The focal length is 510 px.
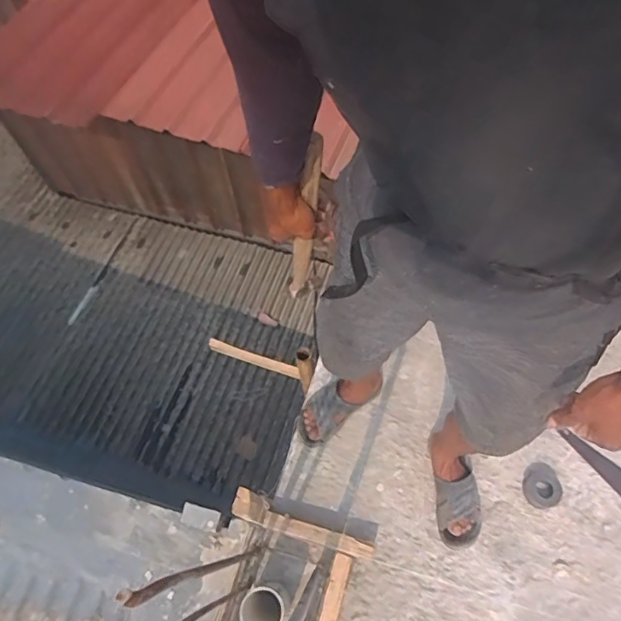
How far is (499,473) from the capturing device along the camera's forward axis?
140.0 cm

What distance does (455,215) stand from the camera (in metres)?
0.377

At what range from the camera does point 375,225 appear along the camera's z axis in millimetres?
500

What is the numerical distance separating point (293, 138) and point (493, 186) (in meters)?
0.345

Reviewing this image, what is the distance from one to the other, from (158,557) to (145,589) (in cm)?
9.3

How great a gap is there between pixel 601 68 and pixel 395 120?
116 millimetres

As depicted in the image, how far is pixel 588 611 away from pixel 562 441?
0.418 m

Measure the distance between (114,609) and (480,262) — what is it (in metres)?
1.621

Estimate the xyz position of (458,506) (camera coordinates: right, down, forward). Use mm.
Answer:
(377, 496, 1281)

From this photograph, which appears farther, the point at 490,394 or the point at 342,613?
the point at 342,613

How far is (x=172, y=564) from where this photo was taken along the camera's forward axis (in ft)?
5.088

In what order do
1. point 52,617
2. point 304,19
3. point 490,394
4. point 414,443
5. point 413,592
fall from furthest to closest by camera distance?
point 52,617 → point 414,443 → point 413,592 → point 490,394 → point 304,19

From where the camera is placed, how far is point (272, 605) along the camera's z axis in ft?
3.746

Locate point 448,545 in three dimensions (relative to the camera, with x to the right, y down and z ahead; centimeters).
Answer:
(35.9, 60.3, 130.7)

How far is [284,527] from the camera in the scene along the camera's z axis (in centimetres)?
125.5

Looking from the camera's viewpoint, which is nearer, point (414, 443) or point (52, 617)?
point (414, 443)

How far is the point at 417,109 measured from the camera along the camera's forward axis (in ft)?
0.872

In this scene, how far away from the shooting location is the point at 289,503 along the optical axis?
4.466 ft

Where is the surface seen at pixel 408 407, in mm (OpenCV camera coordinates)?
(288, 283, 1475)

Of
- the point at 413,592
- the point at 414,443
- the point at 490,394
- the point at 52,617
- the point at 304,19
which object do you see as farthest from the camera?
the point at 52,617

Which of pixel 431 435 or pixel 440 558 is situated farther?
pixel 431 435

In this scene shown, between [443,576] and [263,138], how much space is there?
1178 mm

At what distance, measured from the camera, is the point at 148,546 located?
1572mm
